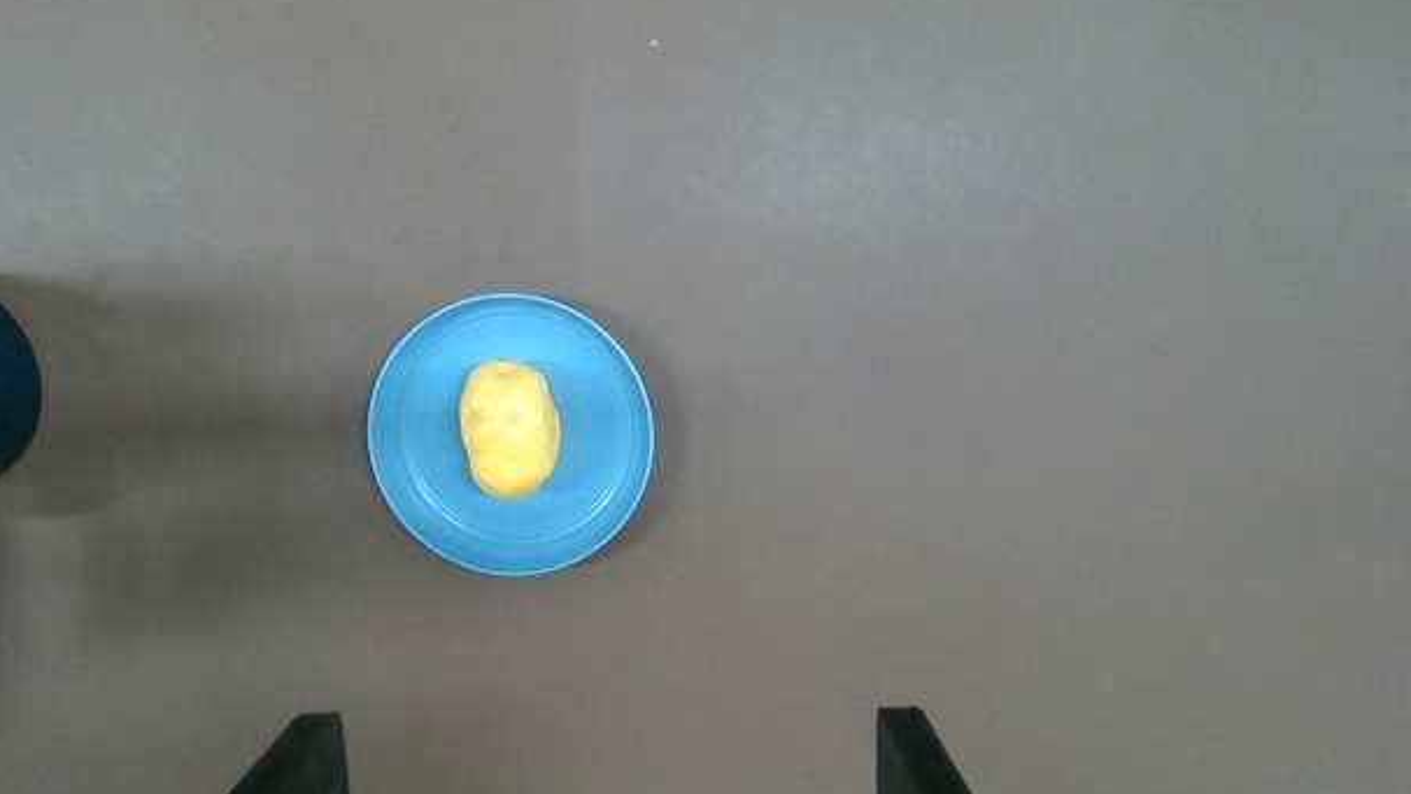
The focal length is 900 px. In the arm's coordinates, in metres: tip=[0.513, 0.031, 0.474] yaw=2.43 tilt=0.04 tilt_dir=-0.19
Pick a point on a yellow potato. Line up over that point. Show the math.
Yellow potato: pixel (508, 415)
Spot straight below the gripper: (675, 389)
Error right in the image: about -0.106 m
Error up in the image: about -0.008 m
Image right, in the arm's axes = (cos(yaw), sin(yaw)) = (cos(2.43), sin(2.43)) = (-0.757, 0.653)
Image up, in the arm's axes = (-sin(yaw), cos(yaw)) = (-0.653, -0.757)
Move = error right * image right + error up * image up = -0.106 * (-0.757, 0.653) + (-0.008) * (-0.653, -0.757) = (0.085, -0.063) m
Target = tip + move = (0.513, 0.031) + (0.085, -0.063) = (0.598, -0.032) m
Length of the move = sqrt(0.085^2 + (-0.063)^2) = 0.106 m
Lined up already (within 0.02 m)? 0.106 >= 0.02, so no
